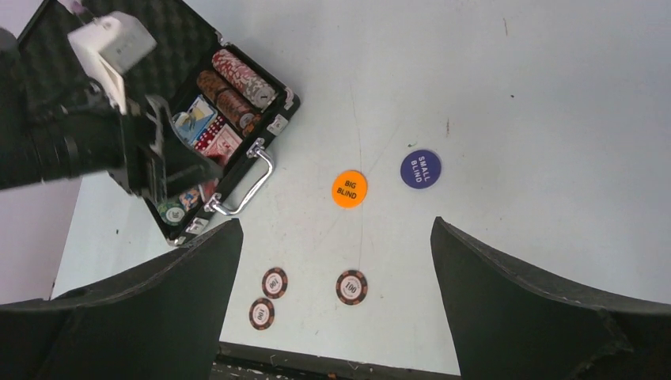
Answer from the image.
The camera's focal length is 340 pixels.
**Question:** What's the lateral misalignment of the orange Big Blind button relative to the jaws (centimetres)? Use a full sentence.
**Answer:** Laterally, the orange Big Blind button lies away from the gripper tips by 1.5 centimeters to the right.

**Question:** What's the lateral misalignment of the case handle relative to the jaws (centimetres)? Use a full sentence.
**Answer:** Laterally, the case handle lies away from the gripper tips by 11.4 centimeters to the left.

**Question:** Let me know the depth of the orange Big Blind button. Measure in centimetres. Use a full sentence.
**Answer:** The depth of the orange Big Blind button is 44.0 centimeters.

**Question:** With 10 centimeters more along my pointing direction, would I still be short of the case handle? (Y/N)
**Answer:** Y

